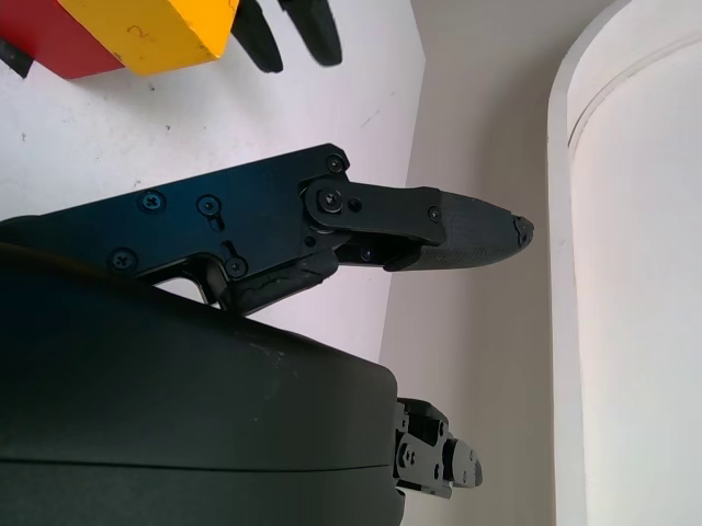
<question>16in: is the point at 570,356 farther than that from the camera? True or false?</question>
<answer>True</answer>
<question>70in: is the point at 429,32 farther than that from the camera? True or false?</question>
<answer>False</answer>
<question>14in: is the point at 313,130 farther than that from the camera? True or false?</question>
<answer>True</answer>
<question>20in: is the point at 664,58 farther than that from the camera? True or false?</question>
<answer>True</answer>
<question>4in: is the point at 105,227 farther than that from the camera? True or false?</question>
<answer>False</answer>
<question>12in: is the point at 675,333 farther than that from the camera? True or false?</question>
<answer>True</answer>
